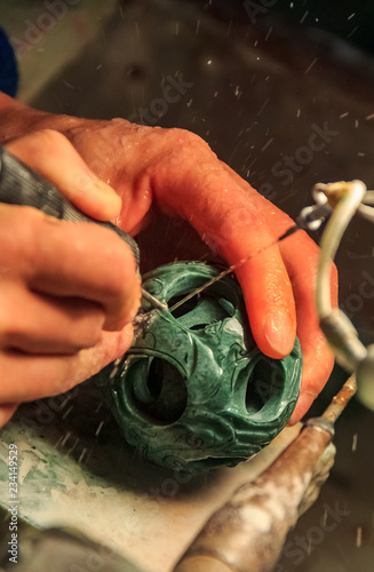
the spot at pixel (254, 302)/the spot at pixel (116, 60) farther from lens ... spot at pixel (116, 60)
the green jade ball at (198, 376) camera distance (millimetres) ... 328
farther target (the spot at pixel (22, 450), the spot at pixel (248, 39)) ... spot at pixel (248, 39)
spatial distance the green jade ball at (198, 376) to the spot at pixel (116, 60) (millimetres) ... 210
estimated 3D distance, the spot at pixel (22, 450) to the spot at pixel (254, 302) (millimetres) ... 109
